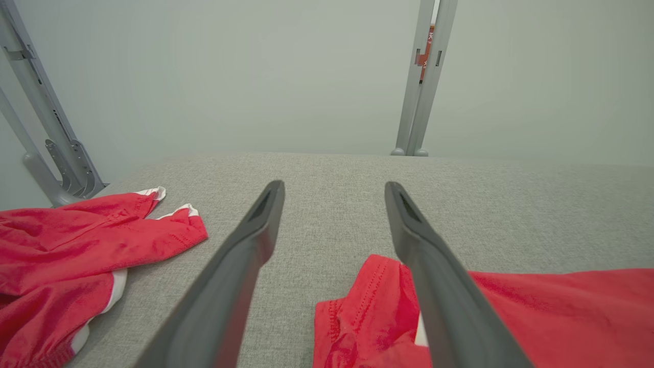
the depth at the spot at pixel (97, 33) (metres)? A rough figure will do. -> 0.58 m
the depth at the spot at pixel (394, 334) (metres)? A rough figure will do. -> 0.16 m
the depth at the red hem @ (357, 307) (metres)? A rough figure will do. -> 0.17 m
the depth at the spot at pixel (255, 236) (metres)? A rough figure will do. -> 0.08 m
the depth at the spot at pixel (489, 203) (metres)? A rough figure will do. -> 0.29 m
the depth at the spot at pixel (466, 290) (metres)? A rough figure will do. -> 0.06 m
